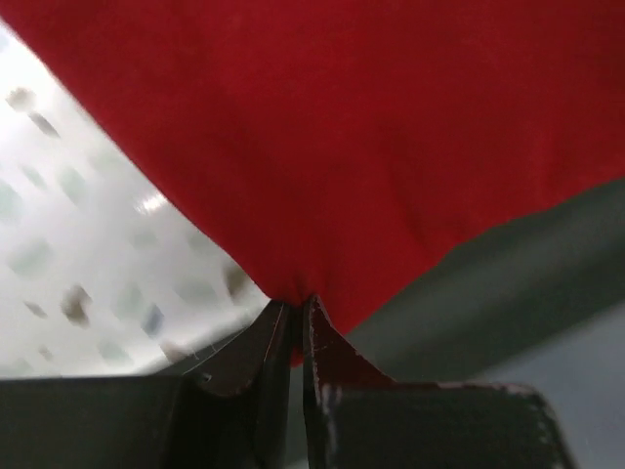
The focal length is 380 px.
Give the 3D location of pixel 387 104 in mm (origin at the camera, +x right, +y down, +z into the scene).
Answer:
(26, -50, 143)

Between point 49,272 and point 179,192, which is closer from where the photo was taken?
point 179,192

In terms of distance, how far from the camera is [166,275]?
0.17m

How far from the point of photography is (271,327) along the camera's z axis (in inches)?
4.03

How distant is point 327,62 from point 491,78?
0.06m

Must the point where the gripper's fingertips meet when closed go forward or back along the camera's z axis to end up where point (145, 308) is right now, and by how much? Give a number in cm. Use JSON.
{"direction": "forward", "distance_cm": 3.2}

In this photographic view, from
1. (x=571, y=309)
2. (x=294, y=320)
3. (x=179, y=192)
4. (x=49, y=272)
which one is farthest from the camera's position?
(x=571, y=309)

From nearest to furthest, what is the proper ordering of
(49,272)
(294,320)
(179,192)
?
(294,320) → (179,192) → (49,272)

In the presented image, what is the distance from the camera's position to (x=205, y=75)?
130mm

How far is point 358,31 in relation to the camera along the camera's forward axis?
0.13m

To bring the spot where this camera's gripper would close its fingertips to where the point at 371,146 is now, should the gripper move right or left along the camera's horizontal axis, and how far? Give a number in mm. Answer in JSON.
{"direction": "right", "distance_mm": 29}

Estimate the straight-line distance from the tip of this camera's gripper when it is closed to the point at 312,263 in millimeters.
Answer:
15

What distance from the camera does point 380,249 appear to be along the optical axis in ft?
0.54

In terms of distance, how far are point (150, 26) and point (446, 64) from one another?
4.10 inches

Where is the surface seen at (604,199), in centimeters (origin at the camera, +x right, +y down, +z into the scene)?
(14.7, -2.0, 19.4)

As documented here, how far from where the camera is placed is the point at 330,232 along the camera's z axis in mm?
154

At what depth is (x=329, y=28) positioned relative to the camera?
129 millimetres

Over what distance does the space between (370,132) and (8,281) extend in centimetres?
16.7

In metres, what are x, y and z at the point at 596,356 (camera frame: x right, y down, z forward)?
(0.185, 0.079, 0.250)

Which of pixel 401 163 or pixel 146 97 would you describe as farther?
pixel 401 163

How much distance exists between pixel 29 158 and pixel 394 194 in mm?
144

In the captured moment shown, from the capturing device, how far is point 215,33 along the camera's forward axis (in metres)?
0.13

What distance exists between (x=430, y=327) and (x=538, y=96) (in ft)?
0.41

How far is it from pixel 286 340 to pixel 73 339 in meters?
0.14

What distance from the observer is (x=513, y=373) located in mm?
241

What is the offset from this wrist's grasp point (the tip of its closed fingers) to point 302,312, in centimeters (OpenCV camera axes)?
(0.3, -0.1, -3.0)

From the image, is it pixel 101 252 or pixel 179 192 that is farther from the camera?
pixel 101 252
